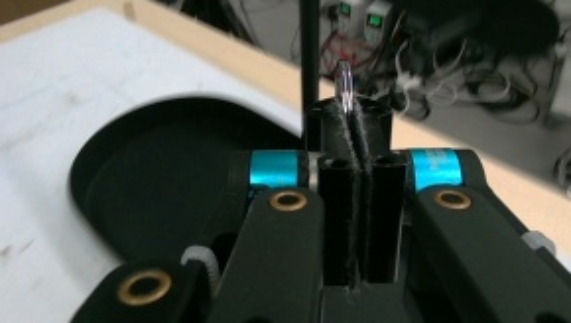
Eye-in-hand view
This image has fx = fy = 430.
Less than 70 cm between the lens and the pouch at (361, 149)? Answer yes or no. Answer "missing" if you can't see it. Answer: missing
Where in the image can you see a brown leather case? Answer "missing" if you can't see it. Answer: missing
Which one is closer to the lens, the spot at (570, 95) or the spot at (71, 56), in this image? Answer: spot at (71, 56)
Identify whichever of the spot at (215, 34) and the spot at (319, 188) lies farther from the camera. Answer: spot at (215, 34)
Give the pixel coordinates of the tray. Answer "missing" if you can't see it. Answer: (144, 184)
